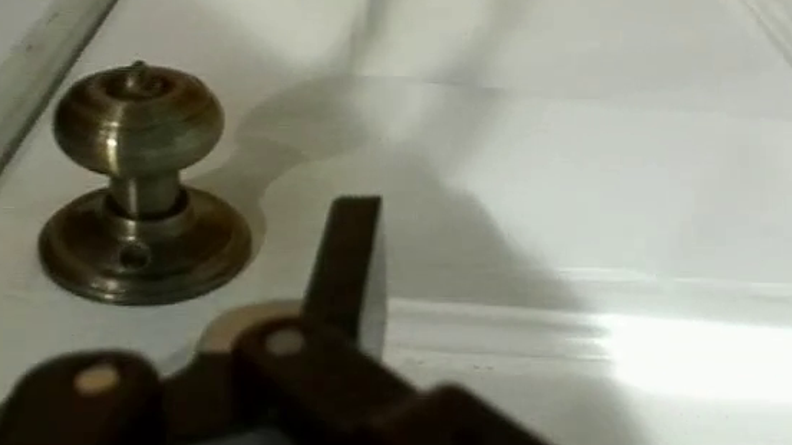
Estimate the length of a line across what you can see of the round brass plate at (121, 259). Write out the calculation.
Real span ≈ 6.7 cm
Edge pixels: (40, 250), (250, 243)
Span in the image = √((250 − 40)² + (250 − 243)²) = 210 px
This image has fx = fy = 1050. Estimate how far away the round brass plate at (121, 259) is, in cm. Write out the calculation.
Distance from the camera = focal length × real span ÷ span in the image = 1050 × 6.7 ÷ 210 = 33.5 cm
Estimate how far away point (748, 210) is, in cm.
44.0
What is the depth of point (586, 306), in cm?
36.5
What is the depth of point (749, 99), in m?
0.591
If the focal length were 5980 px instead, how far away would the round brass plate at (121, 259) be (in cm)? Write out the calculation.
Distance from the camera = focal length × real span ÷ span in the image = 5980 × 6.7 ÷ 210 = 190.8 cm
